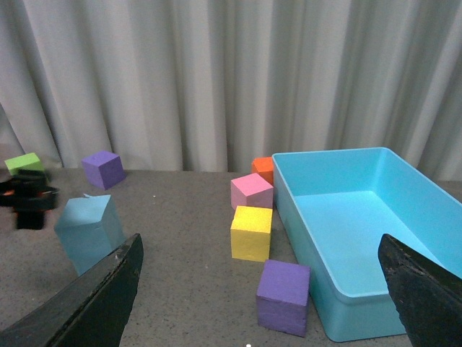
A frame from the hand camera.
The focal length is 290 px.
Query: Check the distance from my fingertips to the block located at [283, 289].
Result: approx 26.3 centimetres
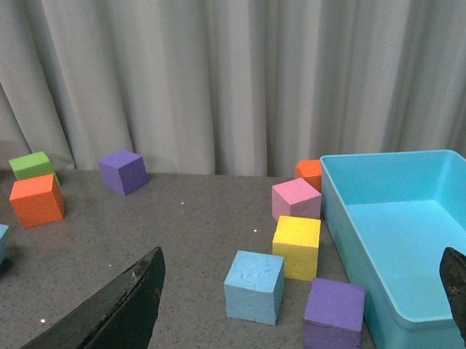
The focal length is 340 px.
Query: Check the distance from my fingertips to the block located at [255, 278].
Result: approx 30.1 centimetres
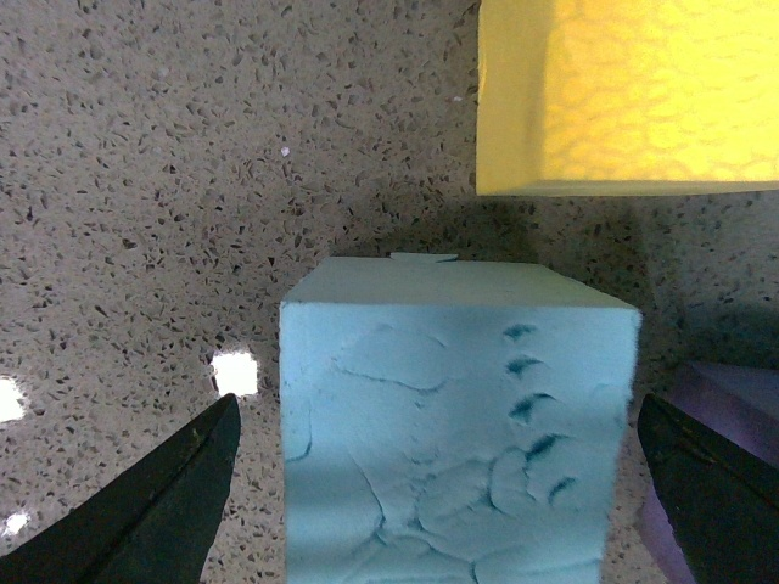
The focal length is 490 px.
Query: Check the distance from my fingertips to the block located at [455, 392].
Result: approx 2.6 centimetres
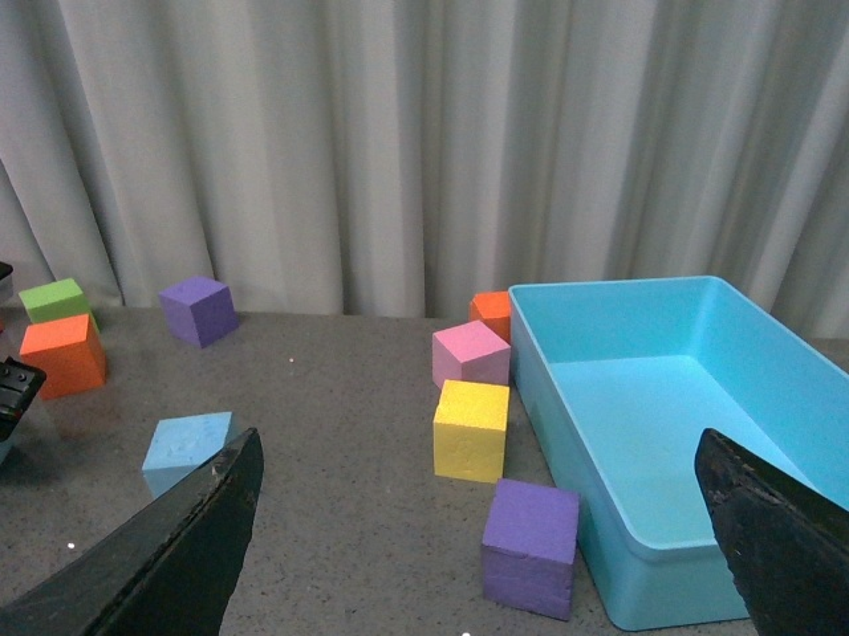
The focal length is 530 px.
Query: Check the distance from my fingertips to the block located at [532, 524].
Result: approx 27.4 centimetres
